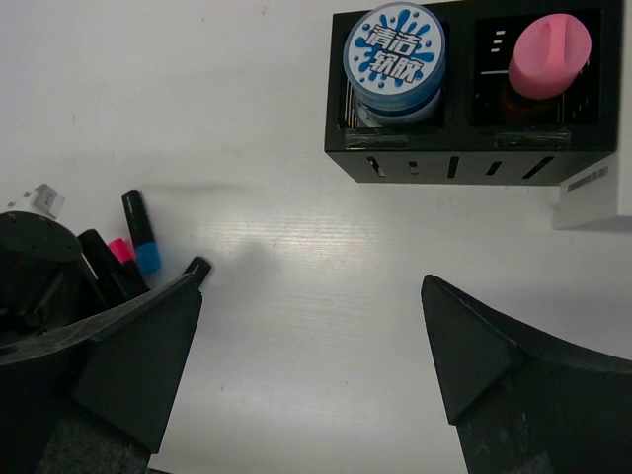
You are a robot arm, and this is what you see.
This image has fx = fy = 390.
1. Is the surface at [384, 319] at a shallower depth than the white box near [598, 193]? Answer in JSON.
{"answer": false}
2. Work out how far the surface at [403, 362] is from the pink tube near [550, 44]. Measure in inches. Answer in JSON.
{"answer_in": 11.6}
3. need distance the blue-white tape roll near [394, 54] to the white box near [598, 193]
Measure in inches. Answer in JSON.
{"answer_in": 6.6}
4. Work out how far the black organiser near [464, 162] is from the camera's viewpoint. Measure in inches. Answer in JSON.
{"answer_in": 11.4}
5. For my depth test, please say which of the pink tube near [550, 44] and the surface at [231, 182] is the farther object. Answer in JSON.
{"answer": "surface at [231, 182]"}
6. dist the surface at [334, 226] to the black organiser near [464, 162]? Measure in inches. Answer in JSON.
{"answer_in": 6.4}
